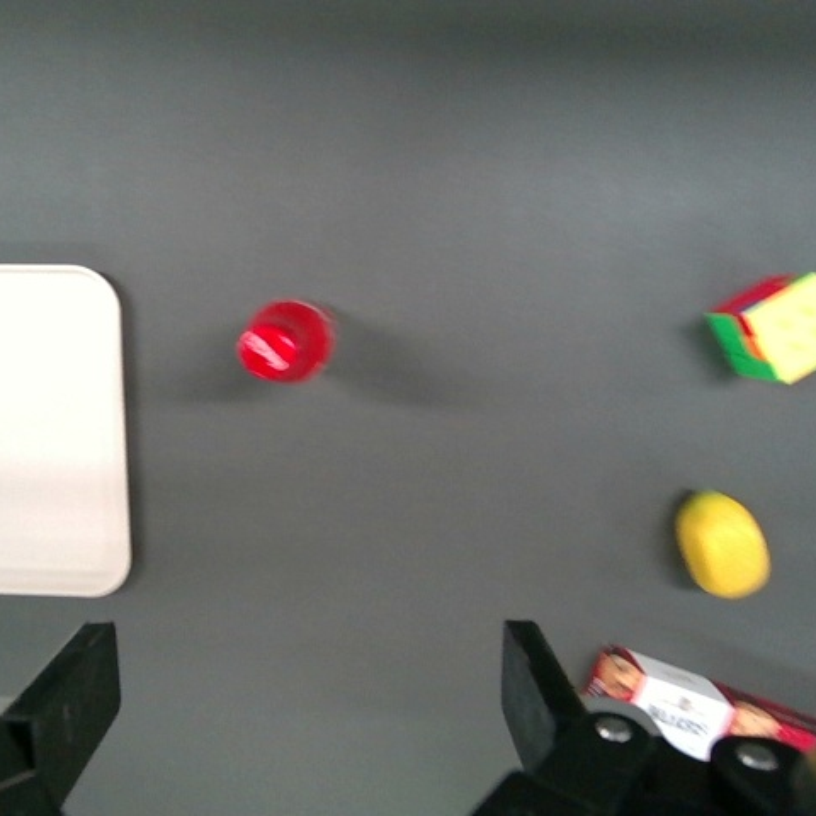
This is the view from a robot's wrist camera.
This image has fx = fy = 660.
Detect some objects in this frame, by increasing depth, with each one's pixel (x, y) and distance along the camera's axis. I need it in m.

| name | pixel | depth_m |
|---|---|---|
| red bottle | [288, 342] | 0.331 |
| yellow lemon | [723, 546] | 0.479 |

